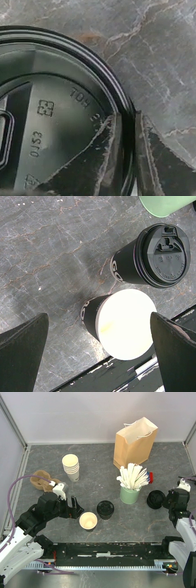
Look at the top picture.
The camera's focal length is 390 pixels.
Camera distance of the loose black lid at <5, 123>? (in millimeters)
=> 165 millimeters
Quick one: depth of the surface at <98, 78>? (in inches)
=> 6.0 inches
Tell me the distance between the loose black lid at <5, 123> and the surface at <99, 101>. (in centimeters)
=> 4.0 centimeters
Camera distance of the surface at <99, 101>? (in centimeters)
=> 15.9 centimeters
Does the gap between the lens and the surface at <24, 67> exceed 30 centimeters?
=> no
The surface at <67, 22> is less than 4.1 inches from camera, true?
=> no
